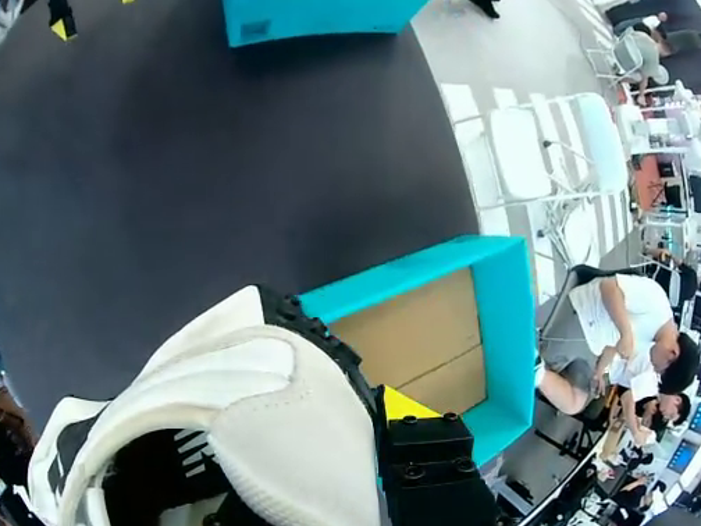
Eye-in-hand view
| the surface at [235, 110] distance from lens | 35.6 cm |
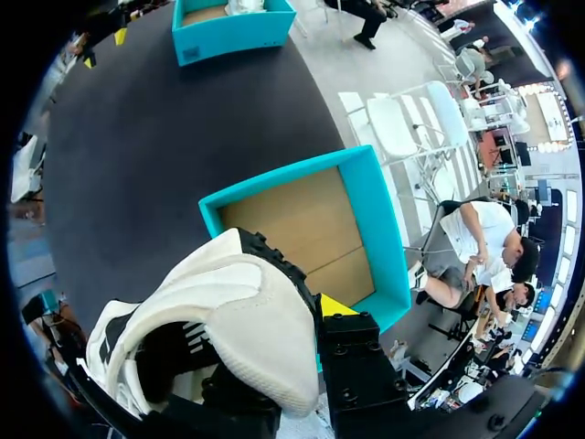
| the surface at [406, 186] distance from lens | 155.9 cm |
